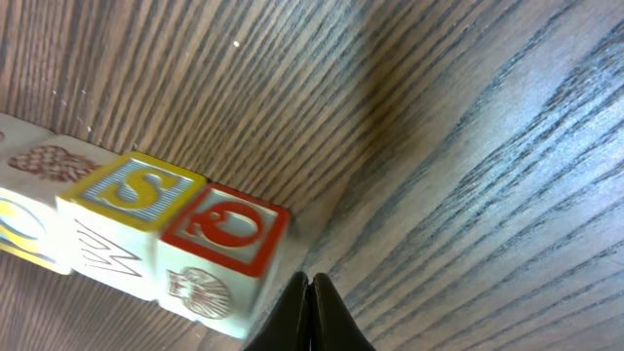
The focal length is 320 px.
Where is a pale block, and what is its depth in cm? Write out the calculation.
Location: (42, 170)
Opposite edges: (19, 256), (67, 136)
Size in pixels = sqrt((67 - 19)^2 + (256 - 136)^2) = 129 px
Physical size ≈ 4.2 cm
Depth = focal length * physical size / size in pixels = 320 * 4.2 / 129 = 10.4 cm
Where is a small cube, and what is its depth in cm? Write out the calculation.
Location: (217, 244)
Opposite edges: (191, 319), (241, 193)
Size in pixels = sqrt((241 - 191)^2 + (319 - 193)^2) = 136 px
Physical size ≈ 4.1 cm
Depth = focal length * physical size / size in pixels = 320 * 4.1 / 136 = 9.6 cm
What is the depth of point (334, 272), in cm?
11.5
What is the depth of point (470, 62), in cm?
7.2
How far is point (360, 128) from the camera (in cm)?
8.6
